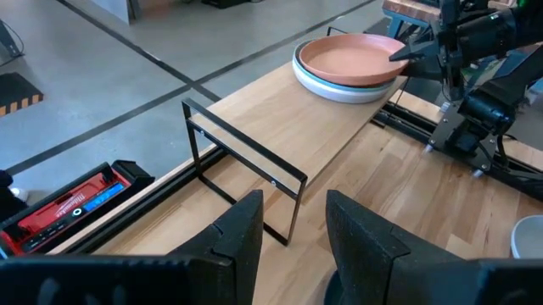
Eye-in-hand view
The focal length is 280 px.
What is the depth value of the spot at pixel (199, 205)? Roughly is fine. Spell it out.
Four hundred sixty-nine millimetres
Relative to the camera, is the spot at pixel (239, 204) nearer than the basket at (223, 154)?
No basket visible
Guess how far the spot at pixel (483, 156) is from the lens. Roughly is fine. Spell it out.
Five hundred seventy-eight millimetres
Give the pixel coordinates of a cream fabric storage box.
Not visible
